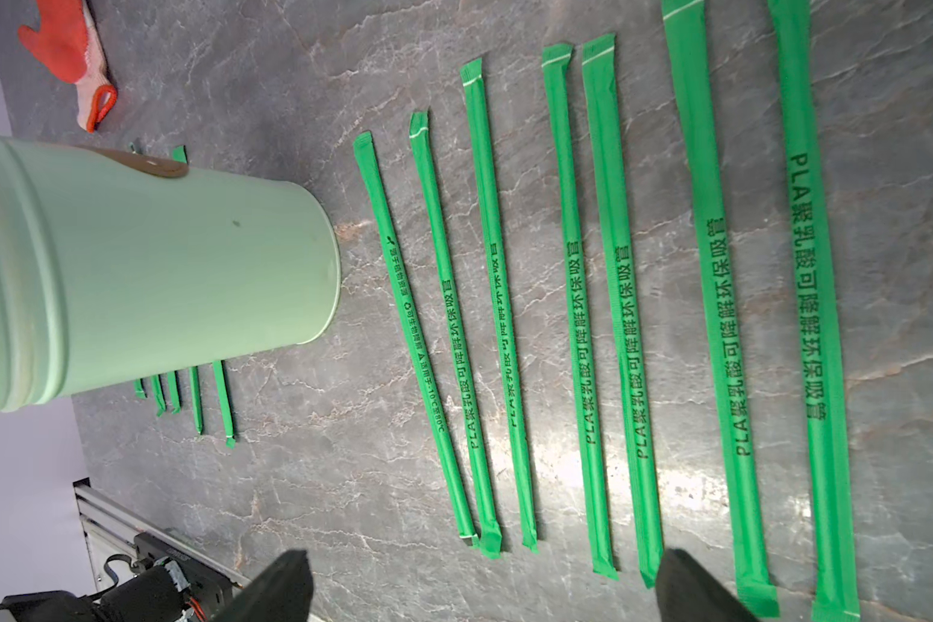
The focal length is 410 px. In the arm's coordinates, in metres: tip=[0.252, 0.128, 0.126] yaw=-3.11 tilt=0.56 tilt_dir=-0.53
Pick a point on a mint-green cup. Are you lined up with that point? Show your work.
Mint-green cup: pixel (88, 274)
Going straight down, the gripper lands at: (593, 422)
Gap right in the picture ≈ -0.171 m
Gap up in the picture ≈ 0.064 m
Picture right, in the arm's axes = (cos(yaw), sin(yaw)) = (cos(-3.11), sin(-3.11)) = (-1.000, -0.032)
Picture up, in the arm's axes = (-sin(yaw), cos(yaw)) = (0.032, -1.000)
Move = gap right · picture right + gap up · picture up = -0.171 · (-1.000, -0.032) + 0.064 · (0.032, -1.000) = (0.173, -0.059) m
Target = tip + move = (0.252, 0.128) + (0.173, -0.059) = (0.425, 0.069) m
Distance to move = √(0.173² + (-0.059)²) = 0.183 m
Lined up (within 0.02 m)? 0.183 ≥ 0.02, so no
